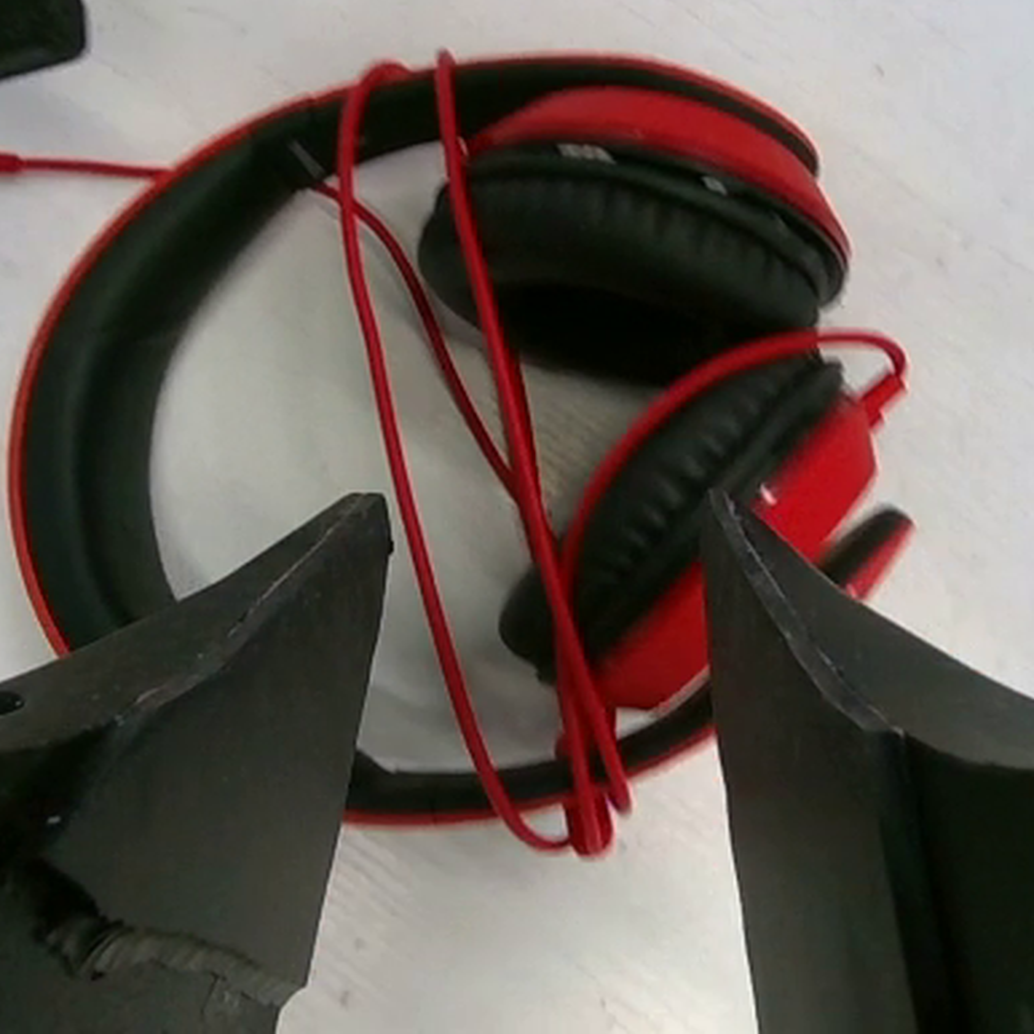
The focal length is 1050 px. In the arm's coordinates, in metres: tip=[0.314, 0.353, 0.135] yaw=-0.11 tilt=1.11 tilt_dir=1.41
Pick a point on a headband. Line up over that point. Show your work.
Headband: at (76, 379)
Spot straight below the gripper: (525, 557)
Offset right in the picture ≈ -0.098 m
Offset up in the picture ≈ 0.038 m
Picture right, in the arm's axes = (cos(yaw), sin(yaw)) = (cos(-0.11), sin(-0.11)) = (0.994, -0.110)
Picture up, in the arm's axes = (-sin(yaw), cos(yaw)) = (0.110, 0.994)
Move = offset right * picture right + offset up * picture up = -0.098 * (0.994, -0.110) + 0.038 * (0.110, 0.994) = (-0.093, 0.049) m
Goal = tip + move = (0.314, 0.353) + (-0.093, 0.049) = (0.221, 0.402) m
Distance to move = sqrt((-0.093)^2 + 0.049^2) = 0.105 m
Already lined up (within 0.02 m)? 0.105 >= 0.02, so no
